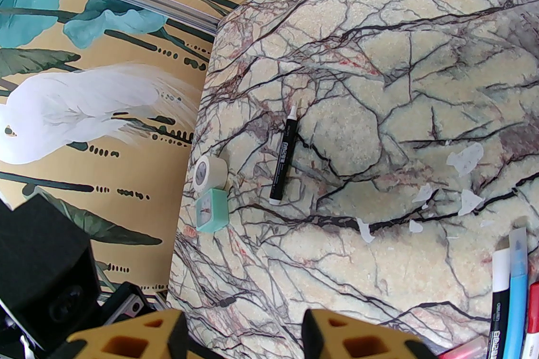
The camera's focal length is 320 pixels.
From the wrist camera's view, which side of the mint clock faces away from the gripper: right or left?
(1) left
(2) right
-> 1
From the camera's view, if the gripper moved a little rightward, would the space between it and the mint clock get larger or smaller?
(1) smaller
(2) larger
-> 2
